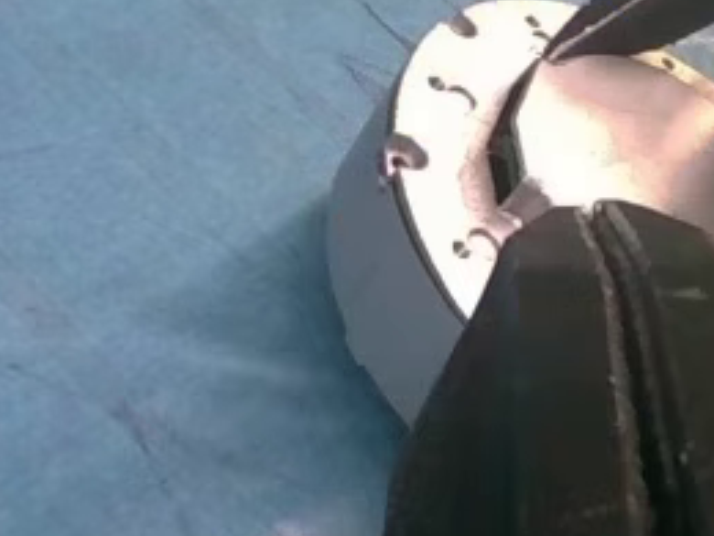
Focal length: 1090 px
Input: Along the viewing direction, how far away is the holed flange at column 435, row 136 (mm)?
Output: Depth: 168 millimeters.
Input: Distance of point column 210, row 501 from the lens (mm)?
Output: Estimated at 164 millimeters.
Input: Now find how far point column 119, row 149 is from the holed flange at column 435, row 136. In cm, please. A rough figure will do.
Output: About 7 centimeters.
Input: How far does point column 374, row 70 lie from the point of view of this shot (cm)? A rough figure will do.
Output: Point column 374, row 70 sits about 24 centimeters away.
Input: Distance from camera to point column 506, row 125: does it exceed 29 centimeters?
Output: no
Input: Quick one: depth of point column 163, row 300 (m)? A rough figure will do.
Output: Depth: 0.19 meters.
